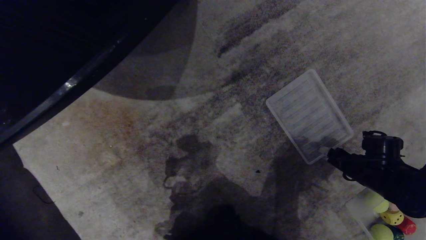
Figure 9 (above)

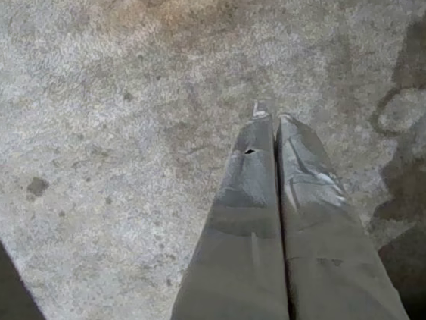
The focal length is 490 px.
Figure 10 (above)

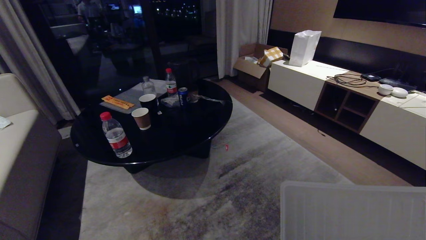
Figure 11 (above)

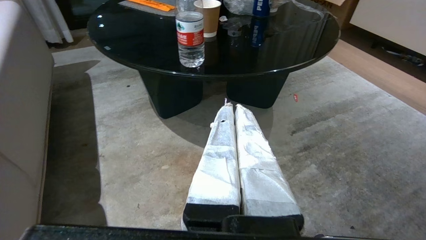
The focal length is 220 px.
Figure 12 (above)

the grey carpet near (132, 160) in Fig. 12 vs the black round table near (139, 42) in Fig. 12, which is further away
The grey carpet
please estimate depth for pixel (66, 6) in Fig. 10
445 millimetres
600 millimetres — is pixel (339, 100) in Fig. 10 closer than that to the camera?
Yes
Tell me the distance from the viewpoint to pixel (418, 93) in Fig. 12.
1221 millimetres
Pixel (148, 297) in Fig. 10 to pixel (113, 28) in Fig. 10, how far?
282 millimetres
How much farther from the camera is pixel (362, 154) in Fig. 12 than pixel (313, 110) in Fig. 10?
442 millimetres
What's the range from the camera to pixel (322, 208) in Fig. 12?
736 millimetres
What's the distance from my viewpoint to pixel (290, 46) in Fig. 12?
656 millimetres
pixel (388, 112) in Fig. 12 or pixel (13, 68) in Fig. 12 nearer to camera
Pixel (13, 68) in Fig. 12
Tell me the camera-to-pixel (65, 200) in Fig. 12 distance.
745 millimetres
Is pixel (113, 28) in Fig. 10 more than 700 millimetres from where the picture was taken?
No
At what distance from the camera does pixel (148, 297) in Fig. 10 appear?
532 millimetres
